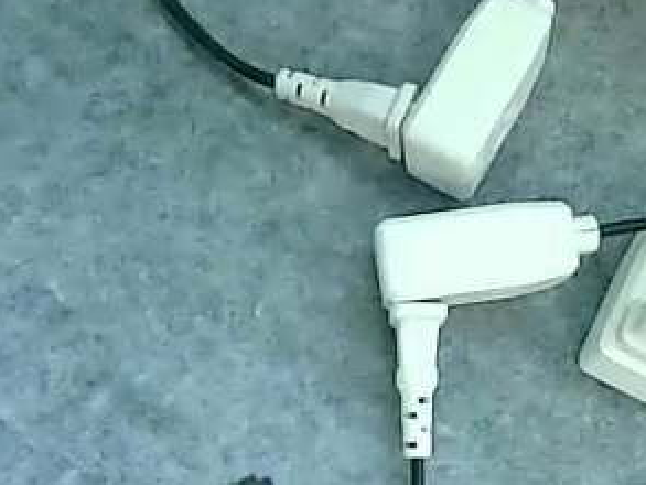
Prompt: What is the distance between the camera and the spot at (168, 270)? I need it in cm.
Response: 27.0 cm.

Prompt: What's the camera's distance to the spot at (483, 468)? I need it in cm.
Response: 25.8 cm.

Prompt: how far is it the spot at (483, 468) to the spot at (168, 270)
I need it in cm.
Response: 10.0 cm.

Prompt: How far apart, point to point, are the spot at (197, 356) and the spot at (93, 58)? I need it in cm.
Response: 9.1 cm.

